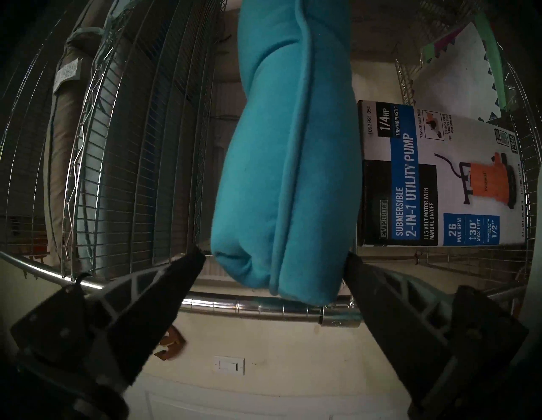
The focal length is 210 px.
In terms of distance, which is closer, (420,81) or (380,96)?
(420,81)

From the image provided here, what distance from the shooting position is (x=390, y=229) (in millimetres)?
255

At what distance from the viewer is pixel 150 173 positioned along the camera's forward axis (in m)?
0.447

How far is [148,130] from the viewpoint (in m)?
0.426

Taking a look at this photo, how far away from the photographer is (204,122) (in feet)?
2.358

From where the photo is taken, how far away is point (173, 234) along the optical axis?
1.818ft

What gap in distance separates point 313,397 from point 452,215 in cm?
81.4

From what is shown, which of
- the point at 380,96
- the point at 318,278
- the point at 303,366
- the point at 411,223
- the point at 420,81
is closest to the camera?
the point at 318,278

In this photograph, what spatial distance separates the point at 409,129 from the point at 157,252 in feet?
1.824

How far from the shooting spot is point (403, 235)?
25.3 centimetres

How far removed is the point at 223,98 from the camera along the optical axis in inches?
33.98

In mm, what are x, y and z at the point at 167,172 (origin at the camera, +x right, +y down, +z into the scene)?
(-262, -93, 514)

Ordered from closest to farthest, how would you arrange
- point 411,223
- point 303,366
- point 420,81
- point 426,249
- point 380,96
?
point 411,223 → point 420,81 → point 426,249 → point 303,366 → point 380,96

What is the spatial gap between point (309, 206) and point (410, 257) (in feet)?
2.285

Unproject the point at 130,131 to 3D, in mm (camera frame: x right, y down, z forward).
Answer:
(-273, -151, 370)

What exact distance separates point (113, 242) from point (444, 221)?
530 mm

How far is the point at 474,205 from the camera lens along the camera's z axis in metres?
0.248

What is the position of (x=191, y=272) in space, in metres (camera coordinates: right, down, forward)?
(-0.039, 0.032, 0.101)

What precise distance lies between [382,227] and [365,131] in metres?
0.129

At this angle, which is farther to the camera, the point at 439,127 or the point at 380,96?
the point at 380,96

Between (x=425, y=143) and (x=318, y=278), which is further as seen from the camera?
(x=425, y=143)

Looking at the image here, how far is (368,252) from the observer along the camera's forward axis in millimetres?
644

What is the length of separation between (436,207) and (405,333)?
0.872 feet
